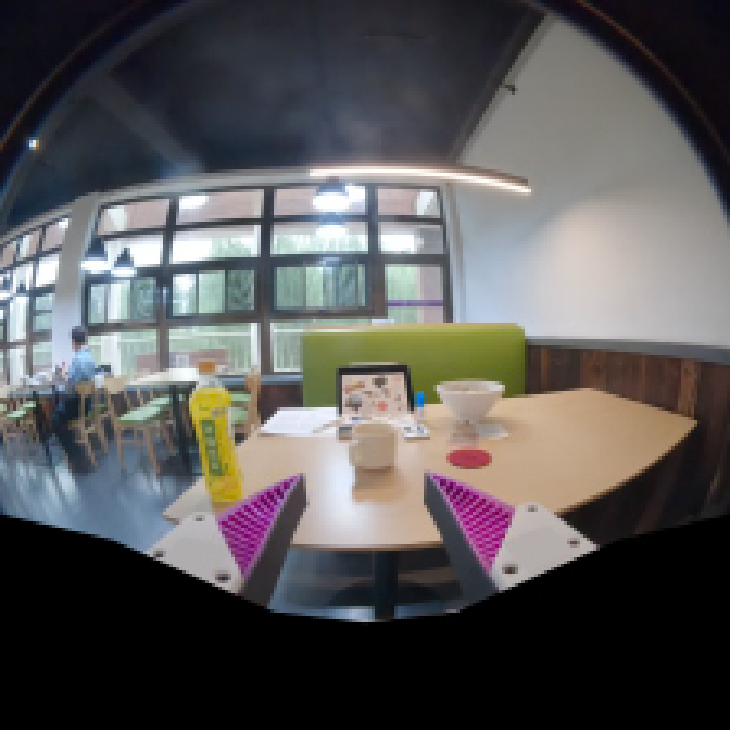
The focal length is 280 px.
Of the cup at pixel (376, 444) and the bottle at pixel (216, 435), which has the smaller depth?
the bottle
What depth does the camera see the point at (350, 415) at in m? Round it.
0.9 meters
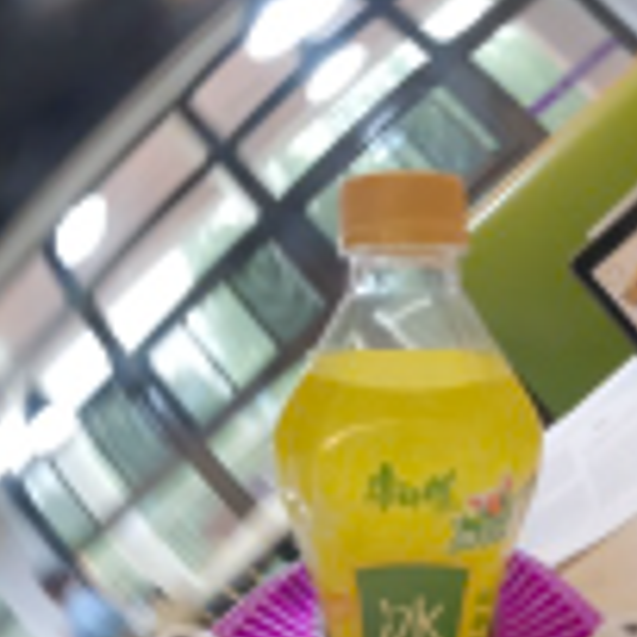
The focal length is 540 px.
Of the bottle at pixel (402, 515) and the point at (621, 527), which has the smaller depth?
the bottle at pixel (402, 515)
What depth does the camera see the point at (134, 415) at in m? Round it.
3.3 meters
